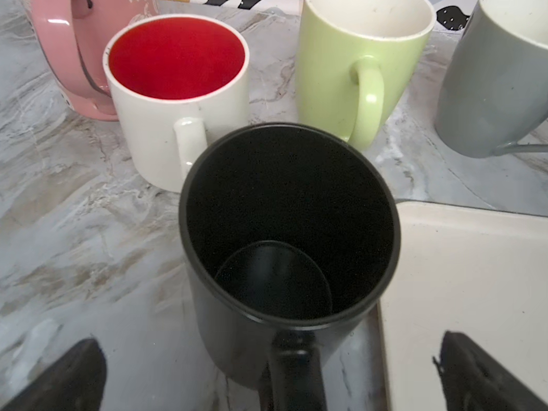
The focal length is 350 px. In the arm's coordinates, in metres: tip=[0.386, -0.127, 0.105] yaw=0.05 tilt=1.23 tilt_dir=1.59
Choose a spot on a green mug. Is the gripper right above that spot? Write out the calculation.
Green mug: at (369, 18)
Where the gripper would land: (272, 365)
Offset right in the image: about 0.069 m
Offset up in the image: about 0.213 m
Image right, in the arm's axes = (cos(yaw), sin(yaw)) = (cos(0.05), sin(0.05)) = (0.999, 0.050)
Image up, in the arm's axes = (-sin(yaw), cos(yaw)) = (-0.050, 0.999)
Move = offset right * image right + offset up * image up = 0.069 * (0.999, 0.050) + 0.213 * (-0.050, 0.999) = (0.058, 0.216) m
Target = tip + move = (0.386, -0.127) + (0.058, 0.216) = (0.444, 0.089) m
Length of the move = sqrt(0.058^2 + 0.216^2) = 0.224 m
Lined up (within 0.02 m)? 0.224 >= 0.02, so no
